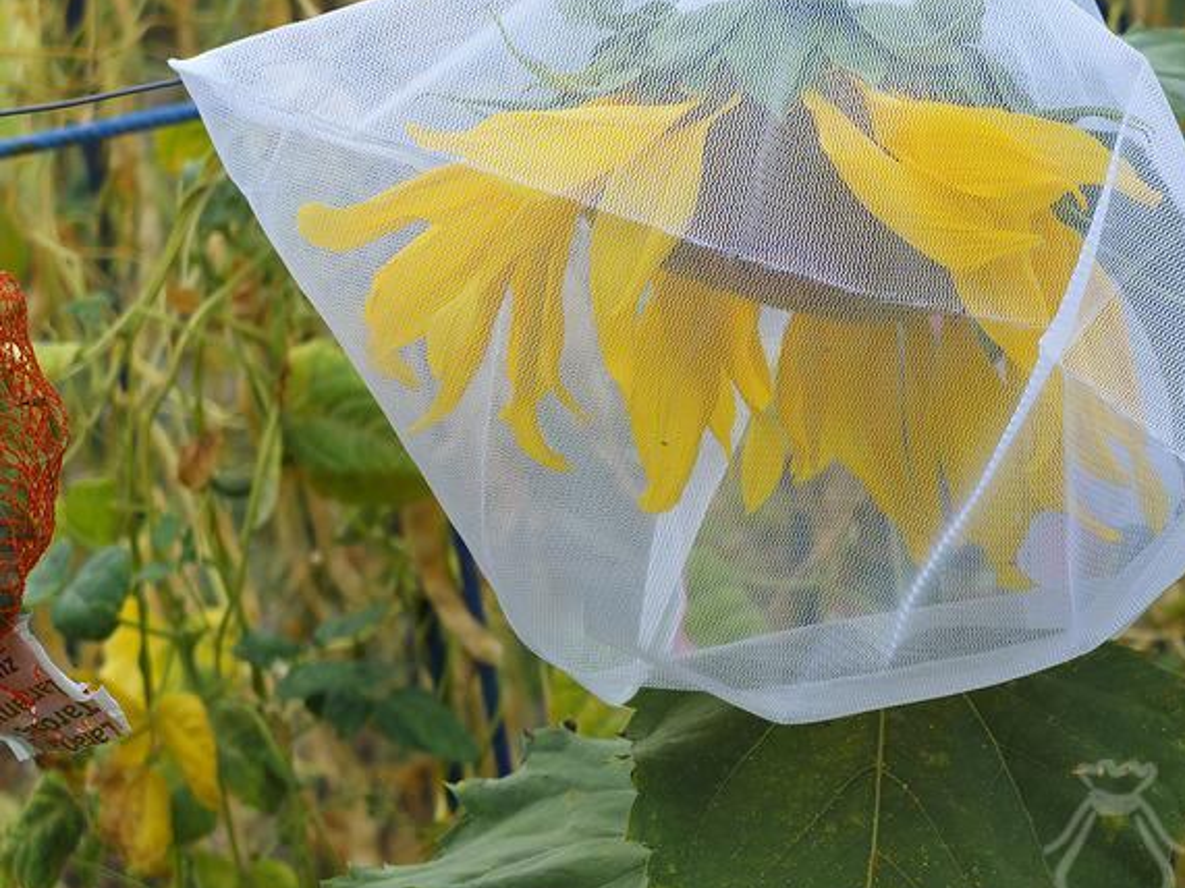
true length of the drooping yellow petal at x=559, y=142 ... 8.3 cm
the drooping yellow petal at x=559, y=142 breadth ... 2.5 cm
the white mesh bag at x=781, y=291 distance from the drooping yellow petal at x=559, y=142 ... 8.0 cm
